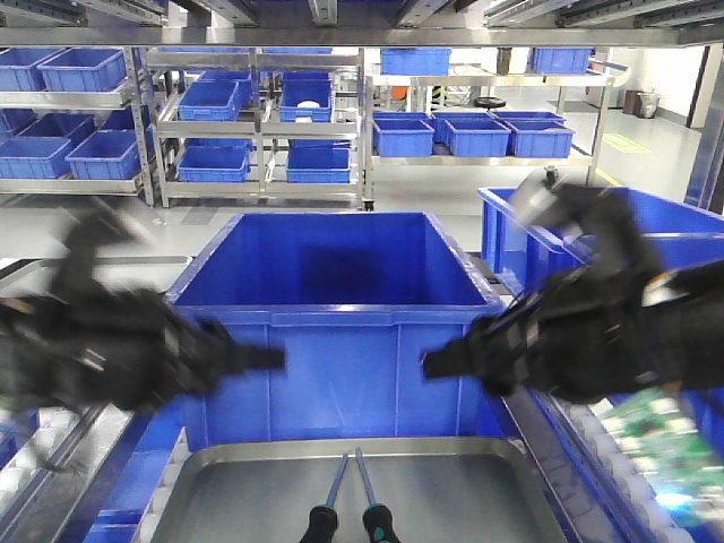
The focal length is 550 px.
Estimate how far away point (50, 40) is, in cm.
101.8
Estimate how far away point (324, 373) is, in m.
0.591
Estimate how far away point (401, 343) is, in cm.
58.0
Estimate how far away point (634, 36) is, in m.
1.063
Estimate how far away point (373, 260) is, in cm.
102.0
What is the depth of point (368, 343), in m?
0.582
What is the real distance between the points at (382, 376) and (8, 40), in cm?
96.4
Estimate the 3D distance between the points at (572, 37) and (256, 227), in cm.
69.9
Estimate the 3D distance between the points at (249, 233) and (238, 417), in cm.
45.2
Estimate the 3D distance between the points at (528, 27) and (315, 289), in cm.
65.2
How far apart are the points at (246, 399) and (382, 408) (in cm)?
14.8
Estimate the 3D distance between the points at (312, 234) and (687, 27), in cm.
81.2
